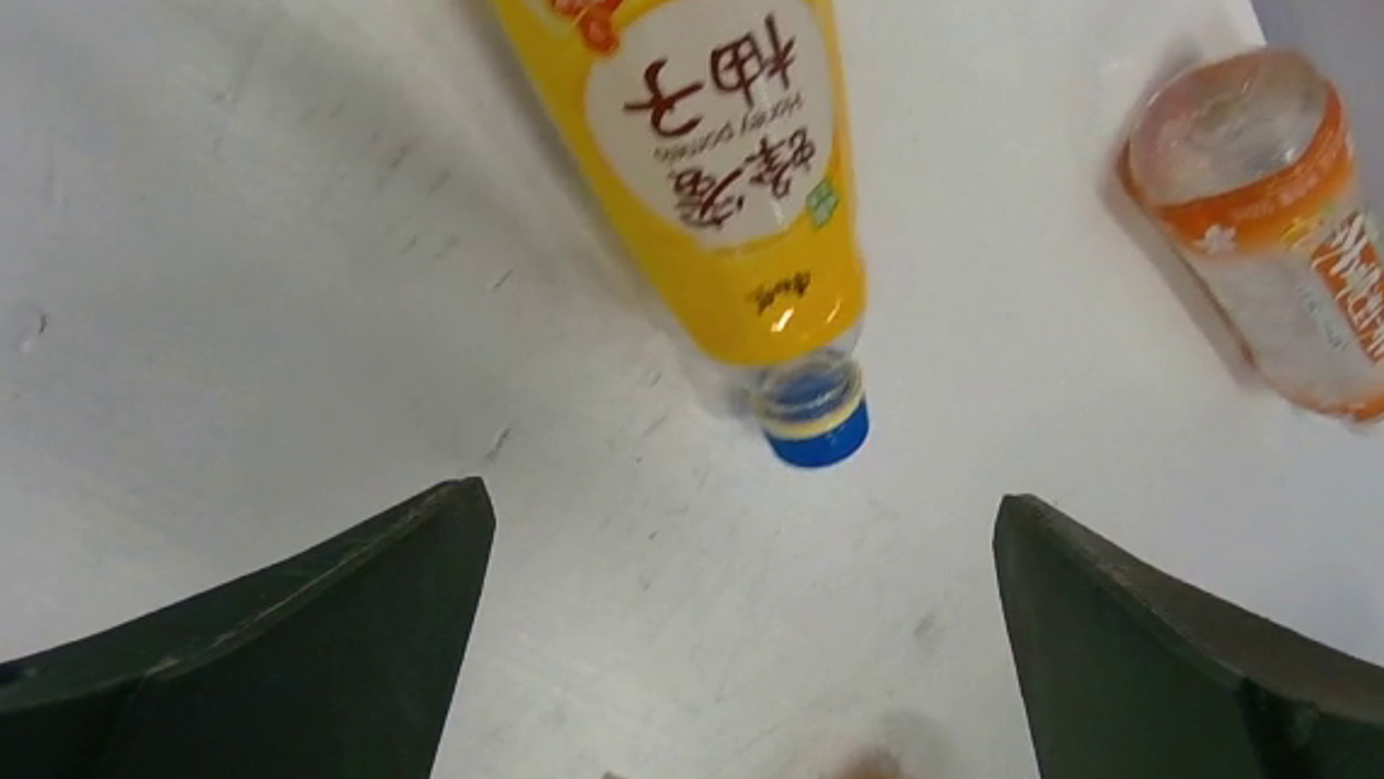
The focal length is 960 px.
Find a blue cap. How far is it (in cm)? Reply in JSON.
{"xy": [809, 407], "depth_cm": 25.0}
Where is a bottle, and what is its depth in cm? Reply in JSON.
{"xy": [1240, 165], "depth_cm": 29.3}
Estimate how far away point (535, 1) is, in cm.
16.6
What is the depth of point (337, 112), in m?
0.20
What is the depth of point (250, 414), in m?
0.20
